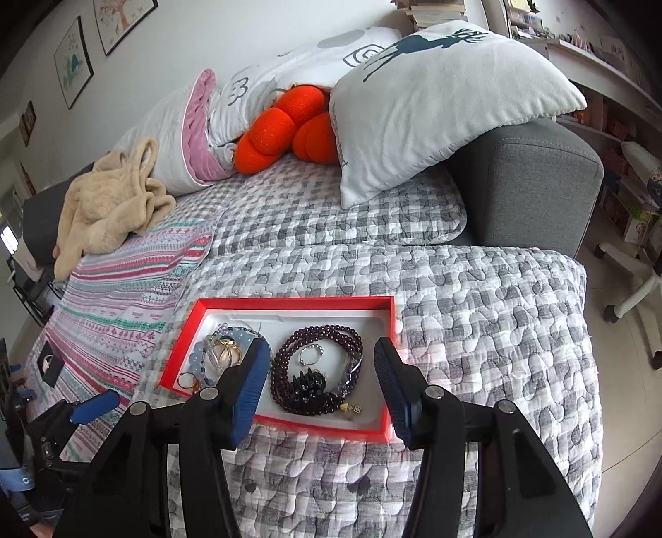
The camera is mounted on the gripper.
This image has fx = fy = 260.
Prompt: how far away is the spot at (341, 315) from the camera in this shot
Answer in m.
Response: Roughly 0.189 m.

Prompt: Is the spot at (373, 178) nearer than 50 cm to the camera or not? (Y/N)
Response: Y.

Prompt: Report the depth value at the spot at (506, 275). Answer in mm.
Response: Roughly 216 mm.

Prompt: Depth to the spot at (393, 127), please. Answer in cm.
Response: Roughly 27.7 cm.

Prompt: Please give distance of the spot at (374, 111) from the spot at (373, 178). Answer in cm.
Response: Roughly 10.1 cm.

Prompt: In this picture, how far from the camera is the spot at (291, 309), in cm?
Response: Roughly 20.4 cm.

